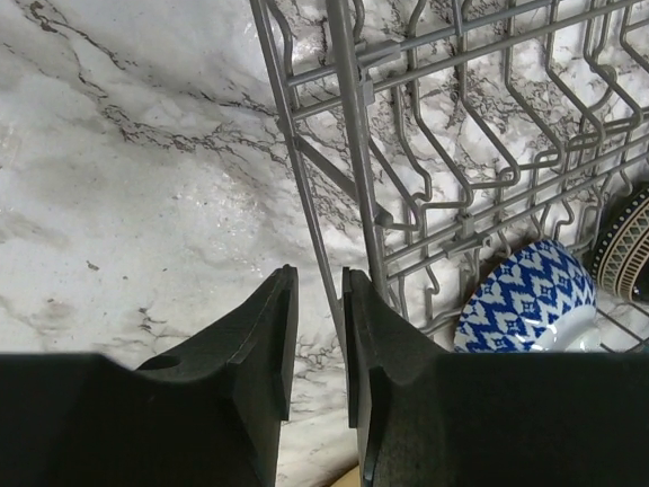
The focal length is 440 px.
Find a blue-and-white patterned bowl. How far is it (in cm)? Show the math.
Pixel: (533, 304)
Edges: (472, 296), (595, 294)
Span in the image = sqrt((595 - 472)**2 + (296 - 294)**2) = 123 px
True span ~ 8.4 cm
Distance = focal length * true span / span in the image = 440 * 8.4 / 123 = 30.0 cm
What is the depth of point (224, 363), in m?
0.071
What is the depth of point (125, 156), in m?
0.170
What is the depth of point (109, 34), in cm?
14.9
